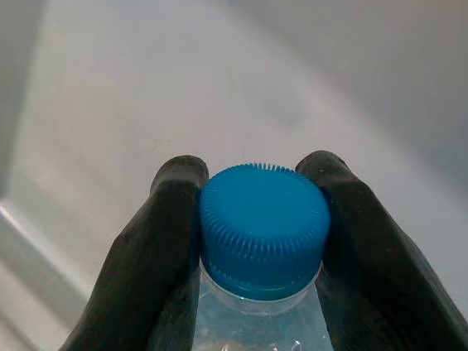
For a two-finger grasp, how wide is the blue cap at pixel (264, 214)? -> That'd be about 0.026 m.
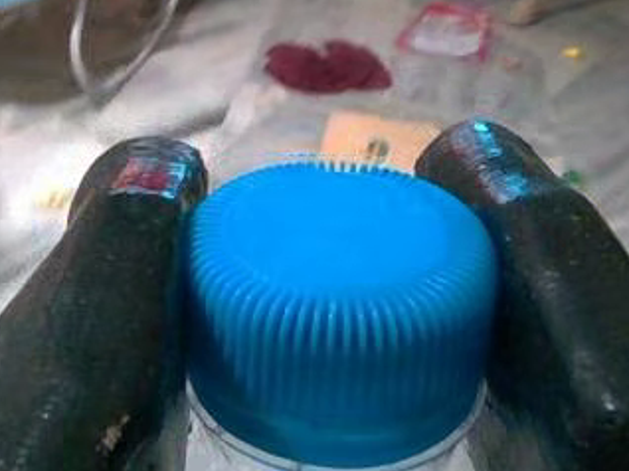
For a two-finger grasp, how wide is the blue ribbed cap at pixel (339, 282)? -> That'd be about 0.026 m.
